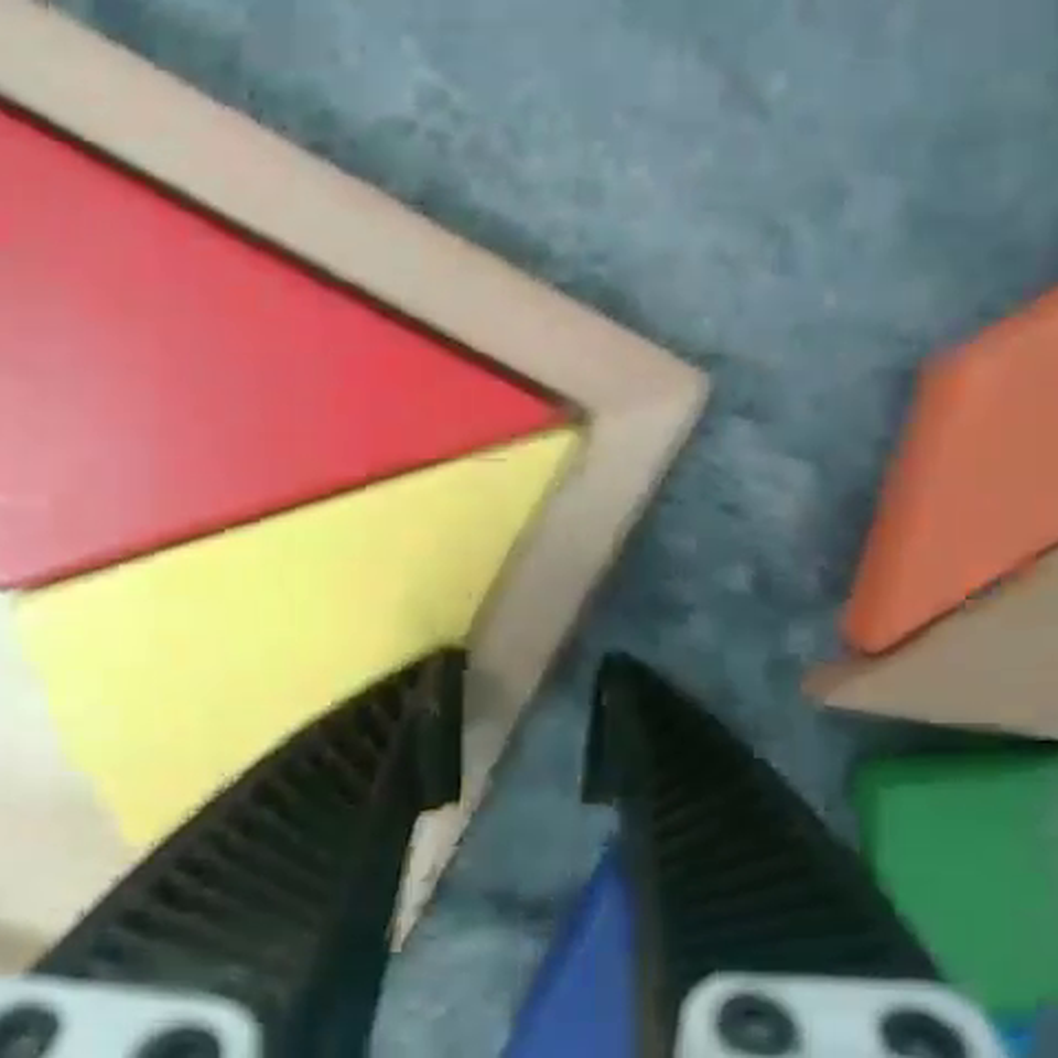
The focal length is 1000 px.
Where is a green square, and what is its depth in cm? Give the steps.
Location: (1015, 854)
Opposite edges: (1003, 750), (1017, 1014)
Apparent size = √((1017 - 1003)² + (1014 - 750)²) = 264 px
Physical size ≈ 3.6 cm
Depth = focal length × physical size / apparent size = 1000 × 3.6 / 264 = 13.6 cm
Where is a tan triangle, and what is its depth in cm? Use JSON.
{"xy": [1028, 660], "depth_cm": 11.9}
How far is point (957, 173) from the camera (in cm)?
11.2
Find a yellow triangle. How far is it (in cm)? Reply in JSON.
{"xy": [181, 660], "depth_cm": 12.0}
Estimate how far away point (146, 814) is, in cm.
12.7
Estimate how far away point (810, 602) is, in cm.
12.5
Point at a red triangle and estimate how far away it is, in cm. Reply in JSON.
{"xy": [133, 380], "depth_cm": 11.0}
